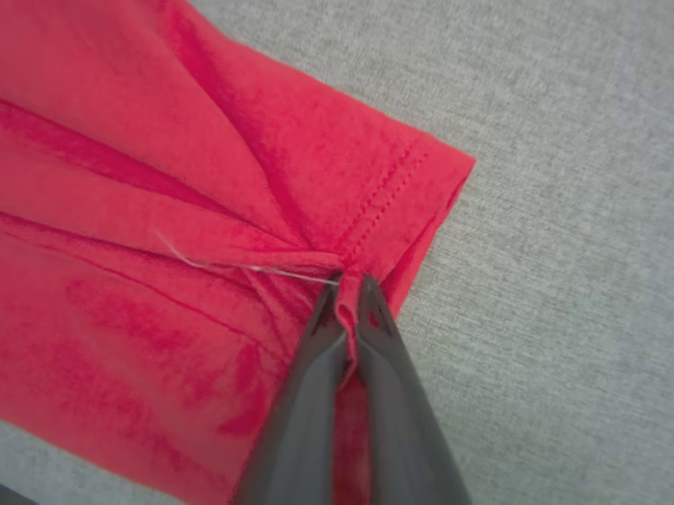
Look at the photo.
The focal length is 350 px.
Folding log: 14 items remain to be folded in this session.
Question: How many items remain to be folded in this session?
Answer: There are 14 items remaining to be folded.

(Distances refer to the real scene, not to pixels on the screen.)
Question: What's the distance between the spot at (519, 324) and the spot at (424, 358)?
Answer: About 31 mm.

Question: The point at (380, 204): less than 72 mm from camera?
Answer: No.

Question: Estimate the distance from the camera to the spot at (199, 486).
Answer: About 108 mm.

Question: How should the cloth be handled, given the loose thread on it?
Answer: The cloth should be gripped gently by its folded material, without pulling on the loose thread.

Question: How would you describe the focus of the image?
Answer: Somewhat soft and slightly blurred.

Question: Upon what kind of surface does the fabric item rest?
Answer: The fabric item rests on a plain grey surface with a woven texture.

